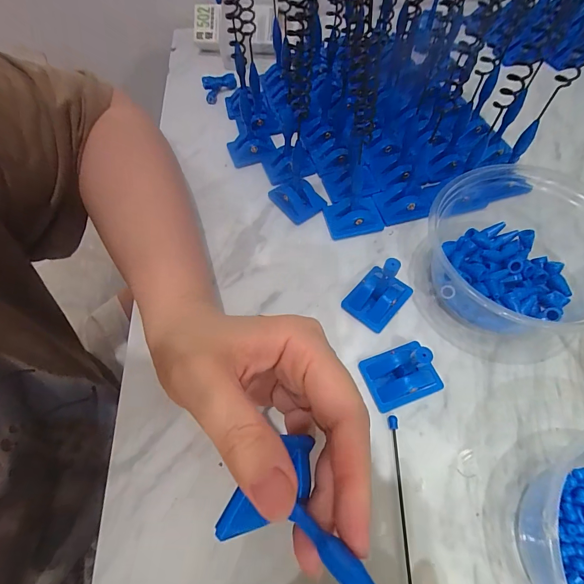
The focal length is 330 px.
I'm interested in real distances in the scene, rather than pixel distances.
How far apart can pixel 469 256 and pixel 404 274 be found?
46mm

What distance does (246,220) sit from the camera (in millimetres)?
284

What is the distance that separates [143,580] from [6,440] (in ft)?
0.443

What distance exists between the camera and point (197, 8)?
0.394 m

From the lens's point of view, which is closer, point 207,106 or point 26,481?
point 26,481

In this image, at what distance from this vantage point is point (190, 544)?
0.177 m

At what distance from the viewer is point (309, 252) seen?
10.37 inches

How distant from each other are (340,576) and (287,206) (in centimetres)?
24.7

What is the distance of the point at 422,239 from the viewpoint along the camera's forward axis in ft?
0.881

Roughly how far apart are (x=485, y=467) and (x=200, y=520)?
0.166 meters

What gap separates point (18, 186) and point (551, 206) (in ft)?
1.318

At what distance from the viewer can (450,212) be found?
0.277 metres

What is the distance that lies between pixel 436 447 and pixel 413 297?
10.0 centimetres

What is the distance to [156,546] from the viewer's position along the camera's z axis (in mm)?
177

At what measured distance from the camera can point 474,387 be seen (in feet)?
0.691

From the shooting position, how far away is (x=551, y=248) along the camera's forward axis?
260mm

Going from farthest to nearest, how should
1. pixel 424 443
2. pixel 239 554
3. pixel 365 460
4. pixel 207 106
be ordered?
1. pixel 207 106
2. pixel 424 443
3. pixel 239 554
4. pixel 365 460

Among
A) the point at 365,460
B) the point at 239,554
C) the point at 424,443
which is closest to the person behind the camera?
the point at 365,460

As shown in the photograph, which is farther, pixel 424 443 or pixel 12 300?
pixel 12 300

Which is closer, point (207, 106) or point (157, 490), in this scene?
point (157, 490)

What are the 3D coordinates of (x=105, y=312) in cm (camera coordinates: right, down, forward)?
(-26.0, 2.8, 45.4)

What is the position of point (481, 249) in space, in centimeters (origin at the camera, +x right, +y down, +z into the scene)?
(13.4, -3.0, 23.4)

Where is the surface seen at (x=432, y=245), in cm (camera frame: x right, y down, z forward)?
(11.2, -3.7, 26.5)
